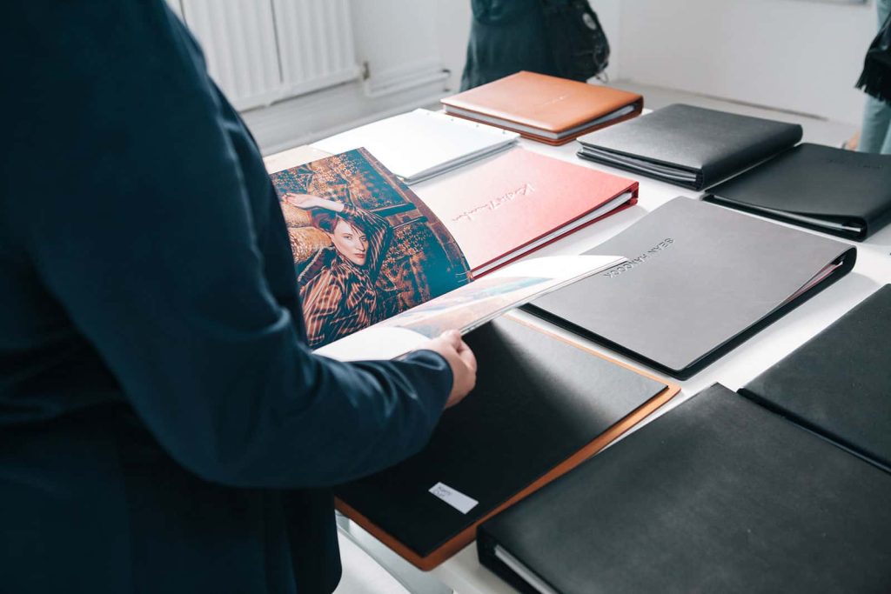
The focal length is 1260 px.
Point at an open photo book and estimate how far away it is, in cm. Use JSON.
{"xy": [394, 261], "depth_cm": 173.3}
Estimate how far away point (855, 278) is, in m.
1.868
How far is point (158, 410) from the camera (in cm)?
123.7
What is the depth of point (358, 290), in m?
1.700
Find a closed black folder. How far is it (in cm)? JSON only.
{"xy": [501, 441], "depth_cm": 154.9}
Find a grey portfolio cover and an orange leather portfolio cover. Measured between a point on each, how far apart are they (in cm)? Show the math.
Grey portfolio cover: at (694, 283), depth ≈ 181.8 cm
Orange leather portfolio cover: at (545, 105), depth ≈ 254.6 cm
Difference across the image ≈ 39.8 cm
Depth difference = 254.6 - 181.8 = 72.8 cm
Distance = sqrt(difference across the image^2 + depth difference^2) = sqrt(39.8^2 + 72.8^2) = 83.0 cm
